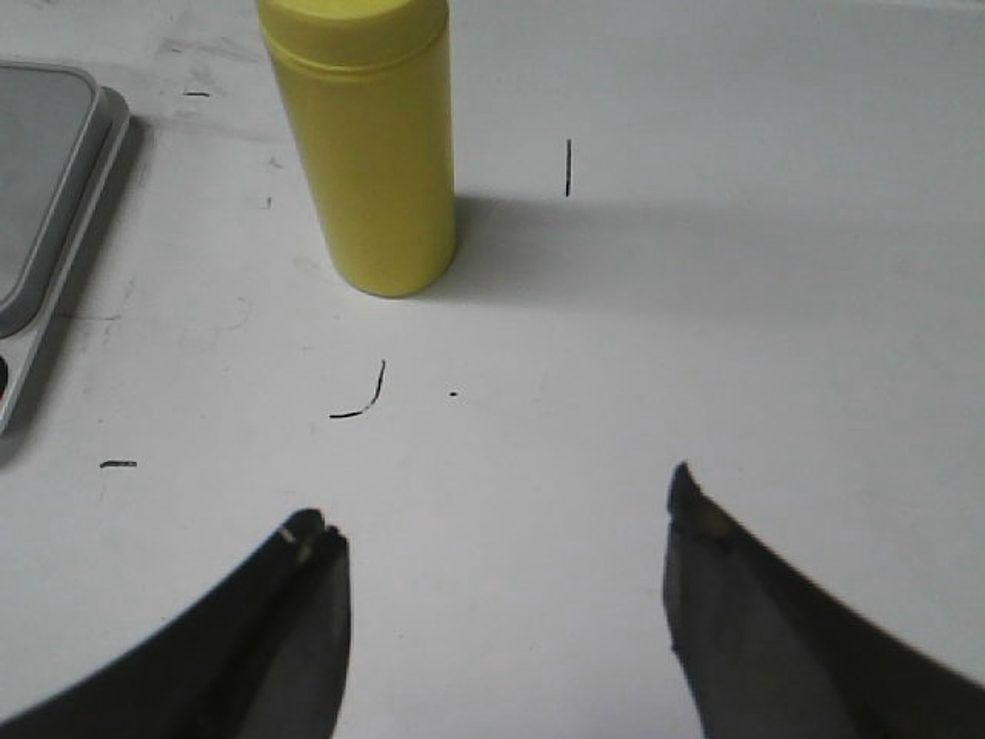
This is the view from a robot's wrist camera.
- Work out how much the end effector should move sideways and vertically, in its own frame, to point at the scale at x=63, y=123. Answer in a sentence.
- The sideways and vertical offset from the gripper's axis to the scale at x=63, y=123 is 207 mm to the left and 45 mm up.
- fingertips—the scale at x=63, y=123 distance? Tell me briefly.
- 350 mm in a straight line.
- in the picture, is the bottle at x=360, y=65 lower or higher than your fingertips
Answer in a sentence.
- In the picture, the bottle at x=360, y=65 appears higher than the fingertips.
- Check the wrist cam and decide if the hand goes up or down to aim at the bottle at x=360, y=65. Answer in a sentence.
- Shift up, then it points at the bottle at x=360, y=65.
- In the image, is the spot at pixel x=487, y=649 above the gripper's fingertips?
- No.
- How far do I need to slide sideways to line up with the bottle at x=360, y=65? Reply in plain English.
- 44 mm to the left to line up with the bottle at x=360, y=65.
